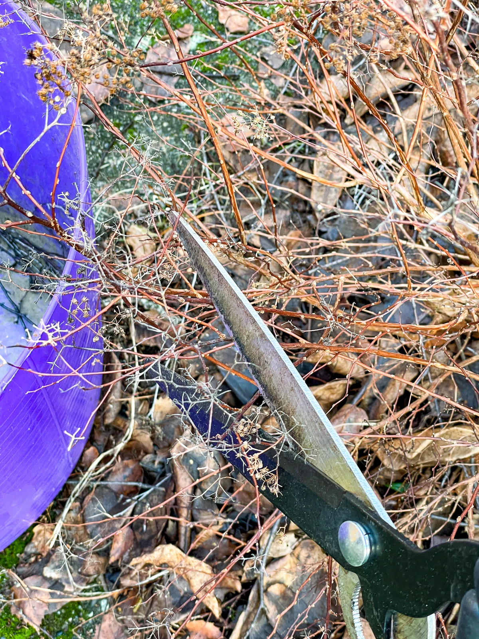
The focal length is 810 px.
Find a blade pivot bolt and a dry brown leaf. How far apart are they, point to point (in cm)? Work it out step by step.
Blade pivot bolt: pixel (354, 543), depth: about 24.3 cm
Dry brown leaf: pixel (188, 572), depth: about 34.5 cm
Difference across the image: about 6.9 cm
Depth difference = 34.5 - 24.3 = 10.2 cm
Distance = sqrt(difference across the image^2 + depth difference^2) = sqrt(6.9^2 + 10.2^2) = 12.3 cm
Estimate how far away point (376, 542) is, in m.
0.24
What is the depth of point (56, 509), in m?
0.37
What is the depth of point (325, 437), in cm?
25.3
